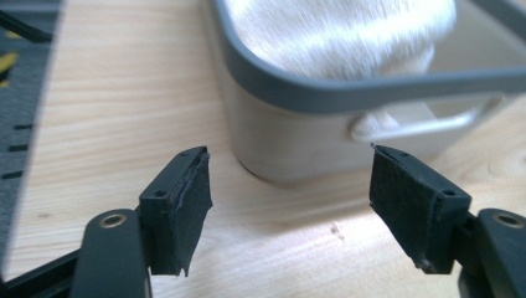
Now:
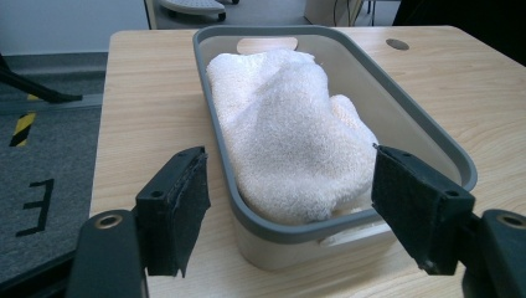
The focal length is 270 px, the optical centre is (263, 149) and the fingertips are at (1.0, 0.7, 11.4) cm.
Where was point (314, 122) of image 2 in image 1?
out of view
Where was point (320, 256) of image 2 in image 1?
[342, 168]
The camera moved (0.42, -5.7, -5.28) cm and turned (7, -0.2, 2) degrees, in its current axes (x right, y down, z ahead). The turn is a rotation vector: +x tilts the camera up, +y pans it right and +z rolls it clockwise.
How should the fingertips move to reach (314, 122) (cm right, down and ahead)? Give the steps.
Same point in image 1: out of view, so can't triangulate
Depth ~ 18.1 cm
Right of the camera = (x - centre x) * depth / focal length = (314 - 263) * 18.1 / 270 = 3.4 cm
Down from the camera = (y - centre y) * depth / focal length = (122 - 149) * 18.1 / 270 = -1.8 cm
Offset = (right, down, depth) - fingertips = (3.4, -1.8, 18.1) - (1.0, 0.7, 11.4) = (2.4, -2.5, 6.7) cm
Between the fingers? no
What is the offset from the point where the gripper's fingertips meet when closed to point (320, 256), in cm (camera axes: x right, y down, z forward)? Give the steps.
Same point in image 1: (342, 168)
Lens distortion: small
Corrected for the turn = (342, 168) rotated by (-7, 0.2, -2) degrees = (345, 199)
Parallax in y = 199 - 256 = -57 px
Pixels from centre = 199 - 149 = 50 px
Depth = (focal length * move down - pixels from centre * move ahead) / parallax = (270 * (-5.7) - 50 * (-5.28)) / (-57) = (-1539 - (-264)) / (-57) = -1275 / (-57) = 22.4 cm
Right of the camera = (x - centre x) * depth / focal length = (320 - 263) * 22.4 / 270 = 4.7 cm
Down from the camera = (y - centre y) * depth / focal length = (256 - 149) * 22.4 / 270 = 8.9 cm
Offset = (right, down, depth) - fingertips = (4.7, 8.9, 22.4) - (1.0, 0.7, 11.4) = (3.7, 8.2, 11.0) cm
Between the fingers? no
